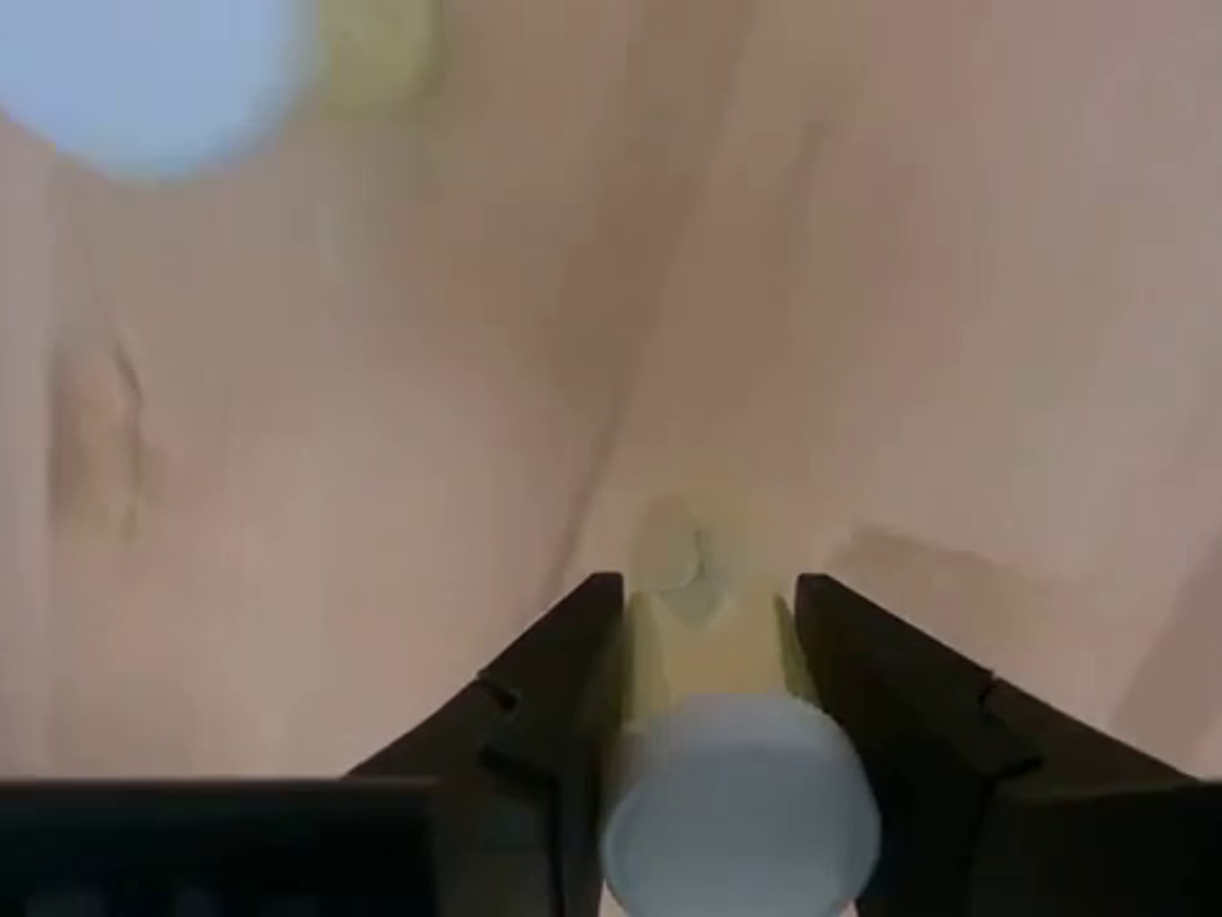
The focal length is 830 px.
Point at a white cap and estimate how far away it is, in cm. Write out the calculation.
Pixel: (739, 839)
Opposite edges: (617, 804), (874, 804)
Size in the image = 874 - 617 = 257 px
Physical size ~ 2.4 cm
Distance = focal length * physical size / size in the image = 830 * 2.4 / 257 = 7.8 cm
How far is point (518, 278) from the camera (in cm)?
13.4
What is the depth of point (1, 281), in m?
0.13
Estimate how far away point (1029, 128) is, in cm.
12.5
